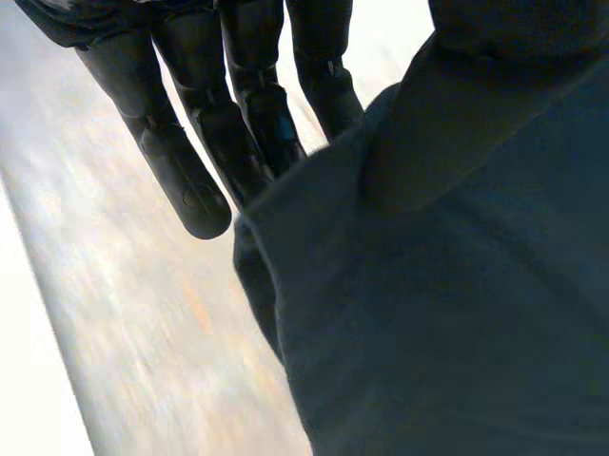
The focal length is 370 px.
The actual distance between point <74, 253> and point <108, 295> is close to 10 centimeters.
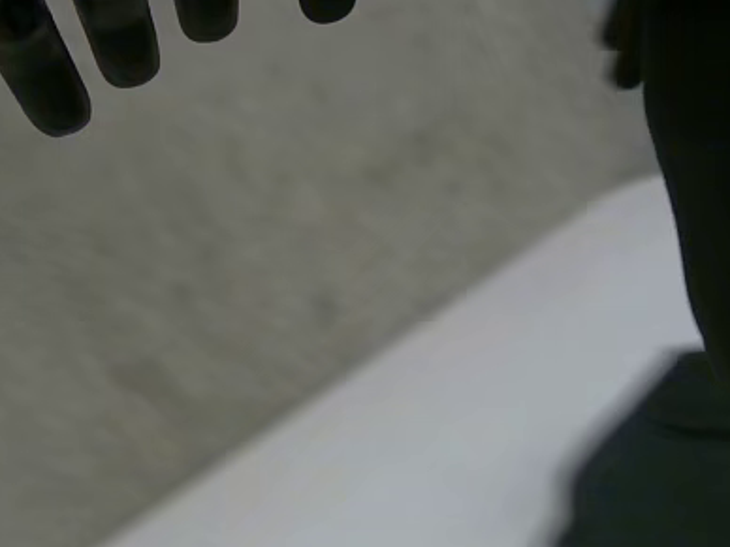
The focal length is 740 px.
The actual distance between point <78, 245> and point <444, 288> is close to 37 centimeters.
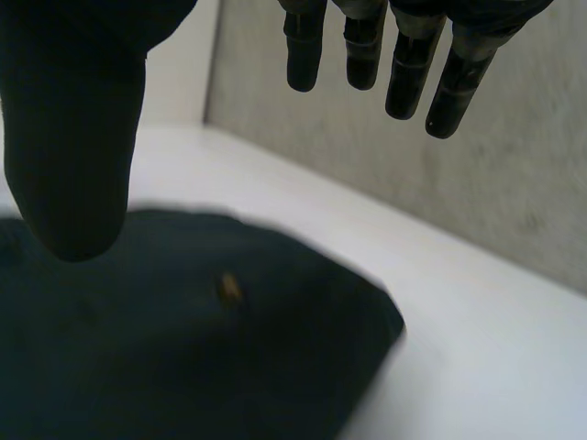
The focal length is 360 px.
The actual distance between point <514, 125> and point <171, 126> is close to 73 centimeters.
